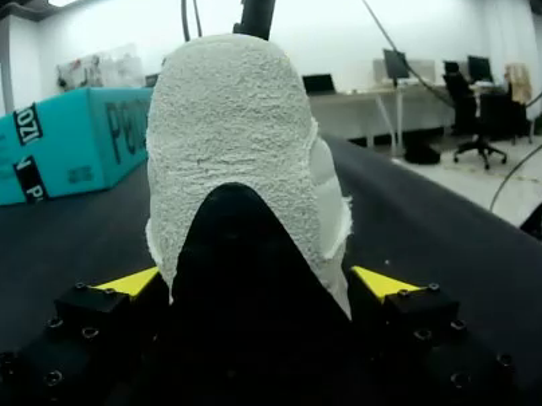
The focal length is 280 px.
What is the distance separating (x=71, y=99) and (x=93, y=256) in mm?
264

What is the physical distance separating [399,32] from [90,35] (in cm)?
392.6

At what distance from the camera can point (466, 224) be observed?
178mm

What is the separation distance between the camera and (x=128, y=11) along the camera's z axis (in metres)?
2.457

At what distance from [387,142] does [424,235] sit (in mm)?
3671

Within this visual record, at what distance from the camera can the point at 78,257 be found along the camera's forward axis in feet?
0.646

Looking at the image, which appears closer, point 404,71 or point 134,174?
point 134,174

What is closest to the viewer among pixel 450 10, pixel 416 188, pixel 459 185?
pixel 416 188

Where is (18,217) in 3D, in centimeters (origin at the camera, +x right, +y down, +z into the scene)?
(-37.3, 3.8, 29.7)

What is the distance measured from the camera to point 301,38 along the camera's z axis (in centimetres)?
280.4

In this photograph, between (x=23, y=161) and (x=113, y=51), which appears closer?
(x=23, y=161)

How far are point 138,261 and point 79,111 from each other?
28.0 centimetres

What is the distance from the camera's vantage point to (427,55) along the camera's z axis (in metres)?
3.031

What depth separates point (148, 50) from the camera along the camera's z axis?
2.664m

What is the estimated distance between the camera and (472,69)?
3057 mm

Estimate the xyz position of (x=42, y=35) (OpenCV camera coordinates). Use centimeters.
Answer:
(-305.2, -211.0, 232.6)

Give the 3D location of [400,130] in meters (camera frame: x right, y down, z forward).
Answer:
(1.486, -0.785, 2.919)

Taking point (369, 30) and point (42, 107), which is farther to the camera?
point (369, 30)

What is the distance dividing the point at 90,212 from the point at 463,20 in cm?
487.8

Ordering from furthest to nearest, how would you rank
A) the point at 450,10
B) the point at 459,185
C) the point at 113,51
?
the point at 450,10 > the point at 113,51 > the point at 459,185

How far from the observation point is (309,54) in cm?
287.9

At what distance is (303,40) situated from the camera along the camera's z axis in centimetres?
281.6

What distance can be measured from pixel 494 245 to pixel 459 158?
310.9 centimetres
